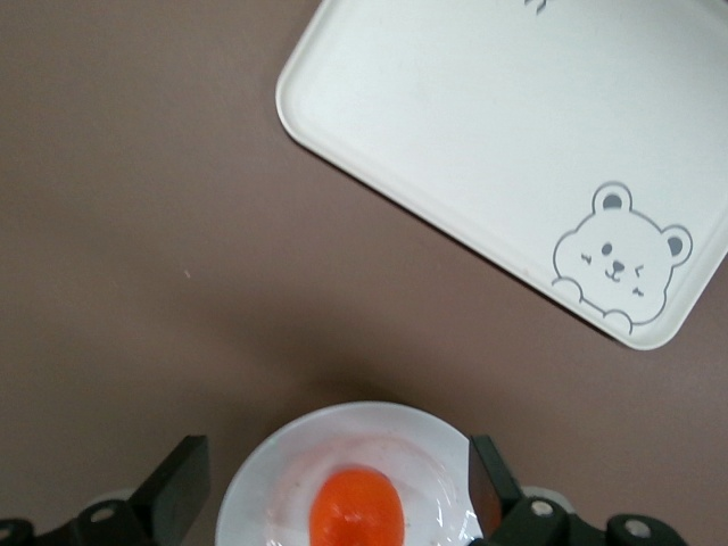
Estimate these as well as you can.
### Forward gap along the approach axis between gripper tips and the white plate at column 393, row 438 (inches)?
7.2 in

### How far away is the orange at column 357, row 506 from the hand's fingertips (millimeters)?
197 mm

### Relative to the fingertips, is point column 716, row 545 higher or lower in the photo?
lower

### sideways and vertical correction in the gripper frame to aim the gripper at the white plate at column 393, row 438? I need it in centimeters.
3.0 cm right, then 8.4 cm down

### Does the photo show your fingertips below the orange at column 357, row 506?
no

